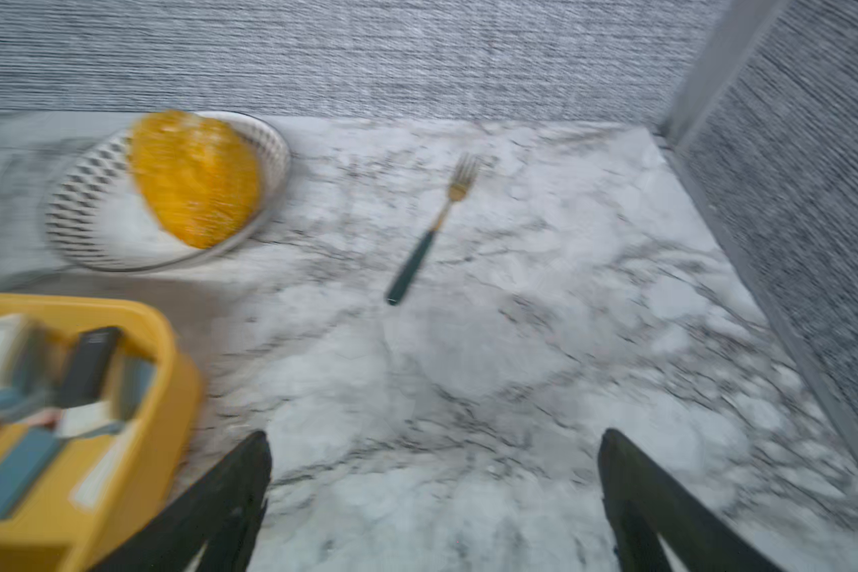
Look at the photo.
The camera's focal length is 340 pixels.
How far the fingers are from the shallow yellow plastic storage box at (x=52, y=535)? Answer in centimeters.
26.7 centimeters

